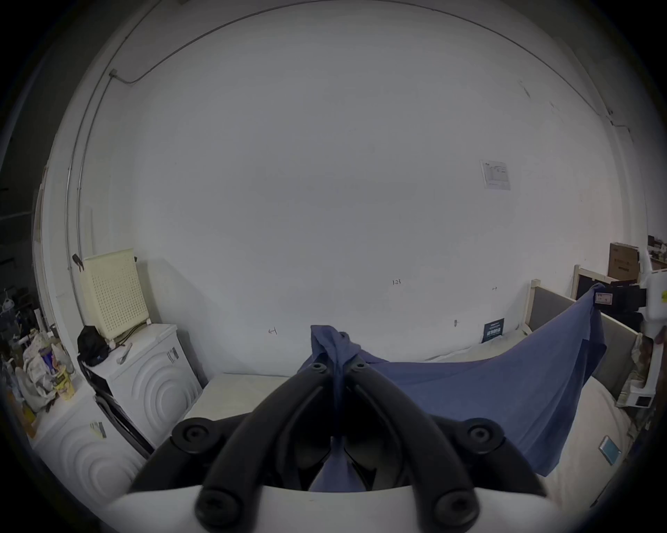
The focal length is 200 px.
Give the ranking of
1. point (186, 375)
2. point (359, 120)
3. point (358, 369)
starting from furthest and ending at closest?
point (186, 375), point (359, 120), point (358, 369)

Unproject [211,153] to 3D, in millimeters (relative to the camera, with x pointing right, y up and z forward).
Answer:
(-666, 615, 825)

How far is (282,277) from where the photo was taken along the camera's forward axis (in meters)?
0.92

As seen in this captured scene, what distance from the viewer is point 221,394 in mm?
773

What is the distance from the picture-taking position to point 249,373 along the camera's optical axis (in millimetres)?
1036

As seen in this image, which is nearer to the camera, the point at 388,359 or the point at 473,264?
the point at 473,264

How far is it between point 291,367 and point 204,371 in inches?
27.19

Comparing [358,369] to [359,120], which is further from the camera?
[359,120]

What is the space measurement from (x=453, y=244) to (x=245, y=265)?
103.0 cm

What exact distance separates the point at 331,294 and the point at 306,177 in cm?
55.4

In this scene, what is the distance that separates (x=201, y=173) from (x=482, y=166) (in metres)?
1.51

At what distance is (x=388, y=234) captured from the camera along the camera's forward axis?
86.1 cm

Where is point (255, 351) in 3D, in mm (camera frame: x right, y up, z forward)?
(-445, -481, 1005)

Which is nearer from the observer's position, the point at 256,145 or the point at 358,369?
the point at 358,369

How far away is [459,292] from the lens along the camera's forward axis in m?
0.89

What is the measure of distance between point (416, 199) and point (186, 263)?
1276 mm

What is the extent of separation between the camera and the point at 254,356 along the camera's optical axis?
101.1 centimetres

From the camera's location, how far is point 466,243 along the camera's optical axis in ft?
2.78

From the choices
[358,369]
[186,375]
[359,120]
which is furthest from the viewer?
[186,375]

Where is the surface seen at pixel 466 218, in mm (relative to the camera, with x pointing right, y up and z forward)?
(656, 241, 826)

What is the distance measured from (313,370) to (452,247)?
978 mm

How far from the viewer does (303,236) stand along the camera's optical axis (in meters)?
0.88

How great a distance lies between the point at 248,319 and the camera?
97.3 cm
